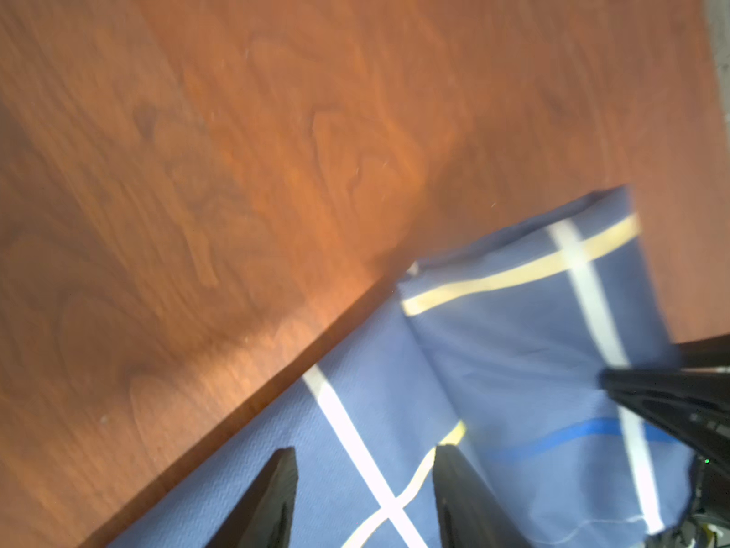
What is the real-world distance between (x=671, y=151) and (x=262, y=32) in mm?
397

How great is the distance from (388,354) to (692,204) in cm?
39.4

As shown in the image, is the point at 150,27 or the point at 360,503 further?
the point at 360,503

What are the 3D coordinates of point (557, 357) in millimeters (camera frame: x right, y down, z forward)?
(100, 40, 157)

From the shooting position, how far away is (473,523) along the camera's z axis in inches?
2.44

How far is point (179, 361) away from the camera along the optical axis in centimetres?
13.8

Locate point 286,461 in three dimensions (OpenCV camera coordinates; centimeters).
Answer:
(-2.1, 4.8, 8.4)

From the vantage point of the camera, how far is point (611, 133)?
0.266 metres

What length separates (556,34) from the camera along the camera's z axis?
23.7cm

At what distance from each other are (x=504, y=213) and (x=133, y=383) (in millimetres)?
229

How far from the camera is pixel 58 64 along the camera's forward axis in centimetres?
12.2

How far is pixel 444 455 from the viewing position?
8.4 centimetres

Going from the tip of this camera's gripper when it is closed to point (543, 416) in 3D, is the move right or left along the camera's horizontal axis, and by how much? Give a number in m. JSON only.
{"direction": "right", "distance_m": 0.095}

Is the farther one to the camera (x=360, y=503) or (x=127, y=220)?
(x=360, y=503)

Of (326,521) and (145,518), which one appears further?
(326,521)

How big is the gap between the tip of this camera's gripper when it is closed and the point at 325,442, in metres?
0.072

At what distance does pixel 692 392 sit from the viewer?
0.129 m

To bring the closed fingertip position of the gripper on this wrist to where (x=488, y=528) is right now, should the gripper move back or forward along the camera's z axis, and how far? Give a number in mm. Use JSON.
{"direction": "back", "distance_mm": 35}

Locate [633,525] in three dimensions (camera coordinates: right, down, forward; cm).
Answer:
(14.2, 12.5, 15.8)

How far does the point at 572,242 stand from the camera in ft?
0.457

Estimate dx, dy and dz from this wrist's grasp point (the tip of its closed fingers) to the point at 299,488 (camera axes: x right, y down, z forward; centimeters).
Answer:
(-3.5, 5.0, 5.9)

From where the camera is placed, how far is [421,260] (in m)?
0.186

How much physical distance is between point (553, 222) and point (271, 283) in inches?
5.55

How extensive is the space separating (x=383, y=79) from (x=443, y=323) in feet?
0.443

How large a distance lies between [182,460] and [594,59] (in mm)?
390
